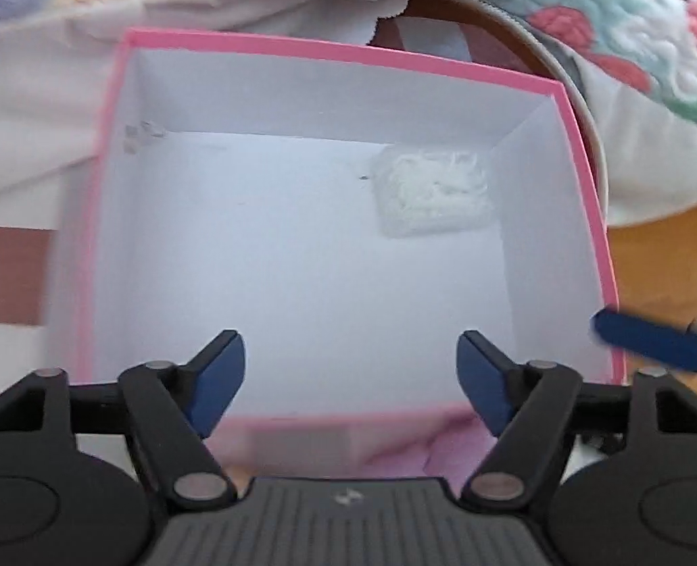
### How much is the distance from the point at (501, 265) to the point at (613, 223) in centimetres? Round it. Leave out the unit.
16

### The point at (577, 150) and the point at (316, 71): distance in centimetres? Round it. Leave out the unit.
18

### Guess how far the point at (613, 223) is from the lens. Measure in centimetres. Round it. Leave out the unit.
44

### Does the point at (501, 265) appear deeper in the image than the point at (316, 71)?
yep

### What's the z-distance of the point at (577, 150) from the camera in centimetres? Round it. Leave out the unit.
30

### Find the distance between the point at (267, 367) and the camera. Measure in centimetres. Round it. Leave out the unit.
31

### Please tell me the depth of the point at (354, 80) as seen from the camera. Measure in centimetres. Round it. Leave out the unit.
29

